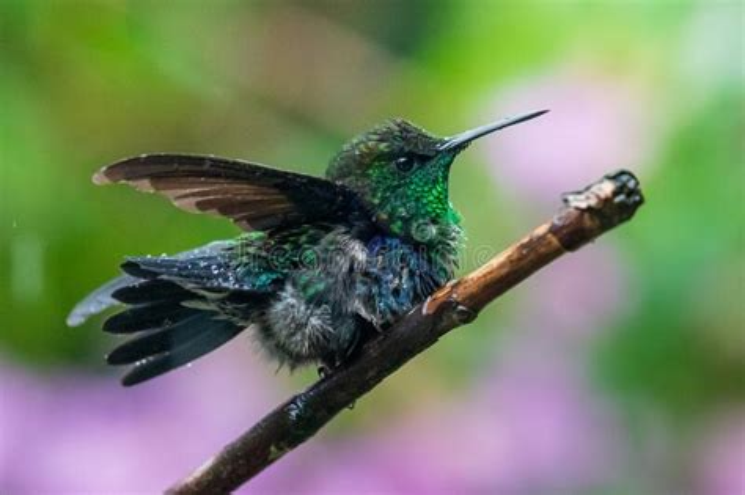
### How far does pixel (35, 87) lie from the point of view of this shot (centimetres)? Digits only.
42.5

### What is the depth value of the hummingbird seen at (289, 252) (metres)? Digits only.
0.307

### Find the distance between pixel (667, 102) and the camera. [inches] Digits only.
16.4

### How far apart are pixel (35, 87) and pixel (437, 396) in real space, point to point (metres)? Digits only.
0.129

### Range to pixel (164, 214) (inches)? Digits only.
16.1

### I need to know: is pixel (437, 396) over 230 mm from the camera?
yes

